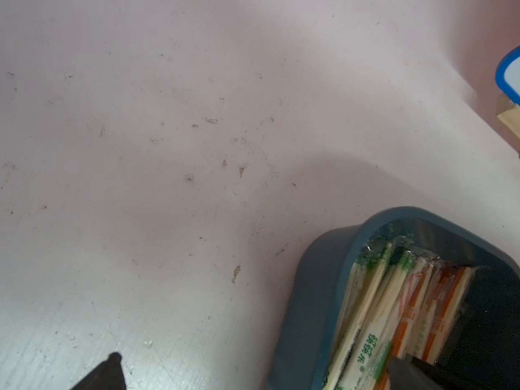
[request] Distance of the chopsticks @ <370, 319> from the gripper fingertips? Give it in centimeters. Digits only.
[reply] 13
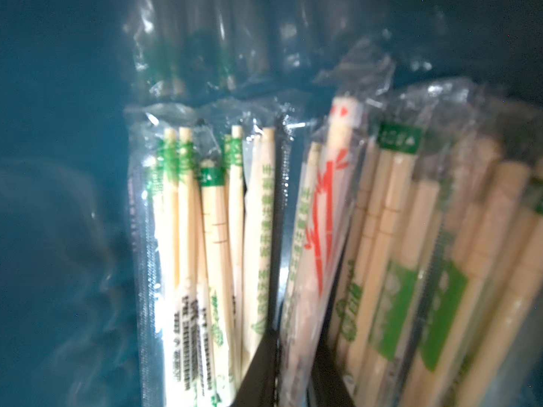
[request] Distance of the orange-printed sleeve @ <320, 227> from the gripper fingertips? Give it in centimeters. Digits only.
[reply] 5
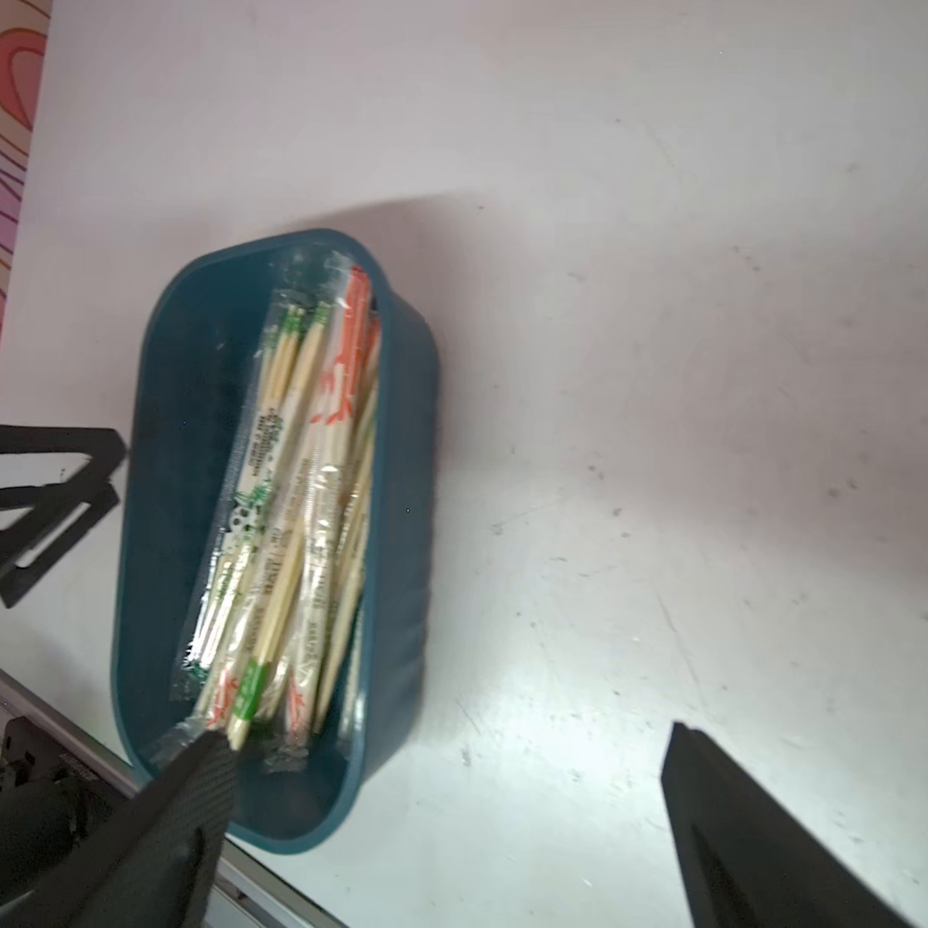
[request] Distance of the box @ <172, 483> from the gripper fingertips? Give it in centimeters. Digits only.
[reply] 27
